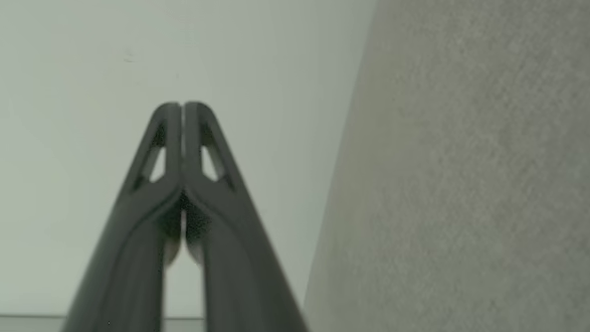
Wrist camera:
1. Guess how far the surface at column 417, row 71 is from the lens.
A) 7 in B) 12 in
B
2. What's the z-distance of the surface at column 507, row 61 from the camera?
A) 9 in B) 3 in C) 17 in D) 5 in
A
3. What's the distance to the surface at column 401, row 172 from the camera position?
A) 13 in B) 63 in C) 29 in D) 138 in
A
